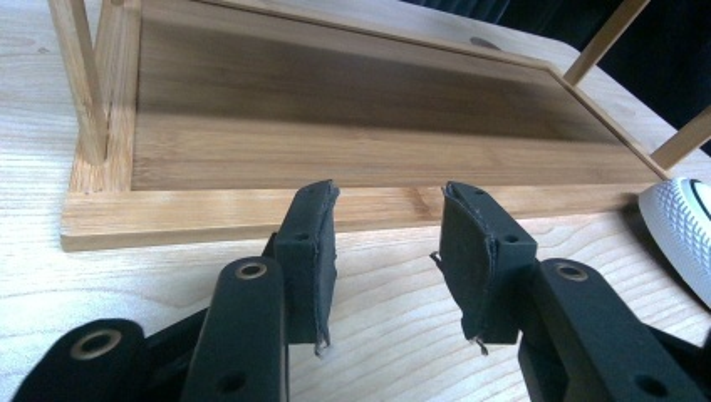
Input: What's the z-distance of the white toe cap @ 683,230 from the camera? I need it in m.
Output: The white toe cap @ 683,230 sits about 0.236 metres away.
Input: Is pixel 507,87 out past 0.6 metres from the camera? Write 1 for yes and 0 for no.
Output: 0
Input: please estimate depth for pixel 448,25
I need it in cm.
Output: Somewhere near 44.9 centimetres.
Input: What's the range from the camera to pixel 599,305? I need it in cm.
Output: Roughly 6.0 centimetres from the viewpoint.
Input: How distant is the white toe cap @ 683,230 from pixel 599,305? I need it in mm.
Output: Somewhere around 248 millimetres.
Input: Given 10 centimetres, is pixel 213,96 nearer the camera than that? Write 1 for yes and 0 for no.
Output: 0
